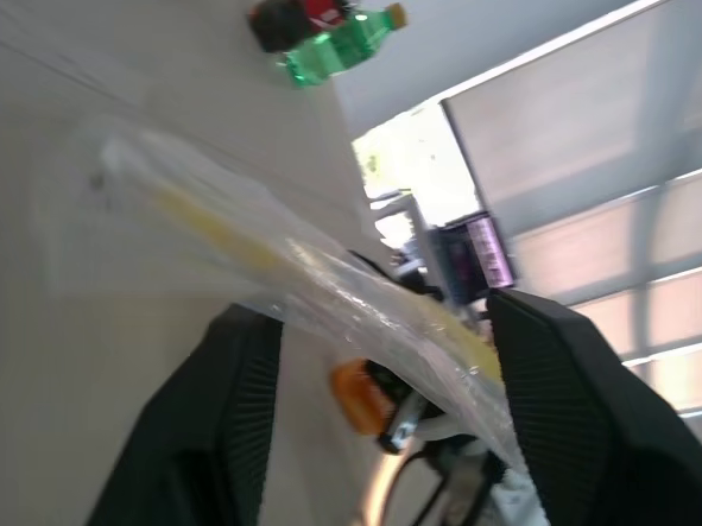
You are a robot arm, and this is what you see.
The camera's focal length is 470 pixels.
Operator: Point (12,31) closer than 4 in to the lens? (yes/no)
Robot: No
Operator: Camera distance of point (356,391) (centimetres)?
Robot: Roughly 37.4 cm from the viewpoint.
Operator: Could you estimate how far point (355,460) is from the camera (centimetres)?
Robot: Close to 36.5 cm.
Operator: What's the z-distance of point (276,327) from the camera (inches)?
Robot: It's 3.6 in away.
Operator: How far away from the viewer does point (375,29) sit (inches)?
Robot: About 22.2 in from the camera.
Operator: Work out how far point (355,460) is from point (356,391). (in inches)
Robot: Approximately 2.1 in.
